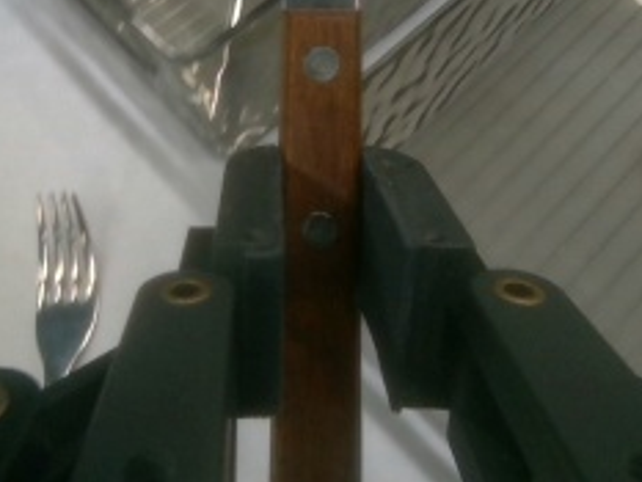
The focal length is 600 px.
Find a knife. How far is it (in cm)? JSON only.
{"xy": [318, 420], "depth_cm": 8.6}
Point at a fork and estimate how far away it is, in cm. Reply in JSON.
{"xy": [67, 282], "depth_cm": 23.7}
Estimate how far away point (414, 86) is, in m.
0.209
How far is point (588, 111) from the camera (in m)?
0.246
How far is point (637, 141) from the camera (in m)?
0.239
